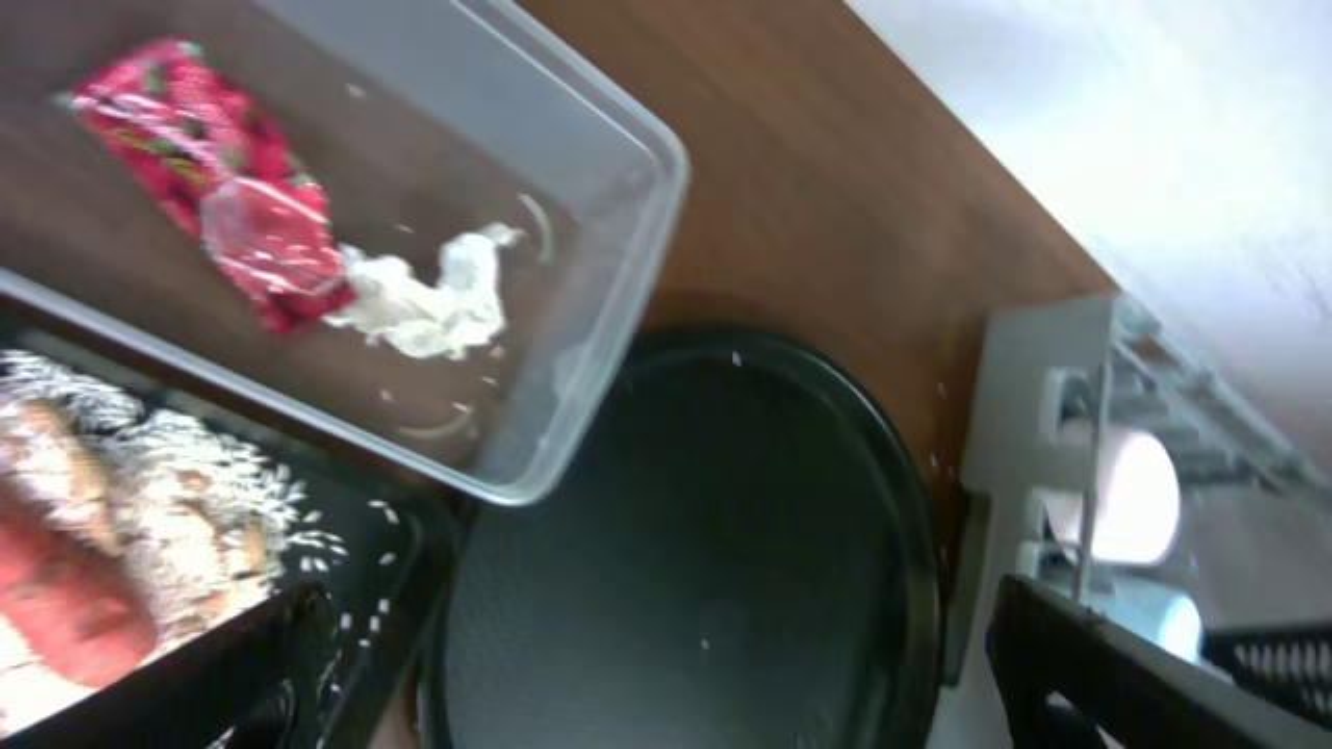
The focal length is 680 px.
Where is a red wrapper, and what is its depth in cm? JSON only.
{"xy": [182, 125], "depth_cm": 28.7}
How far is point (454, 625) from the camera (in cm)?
33.1
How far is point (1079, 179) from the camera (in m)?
0.609
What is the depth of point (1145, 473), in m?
0.502
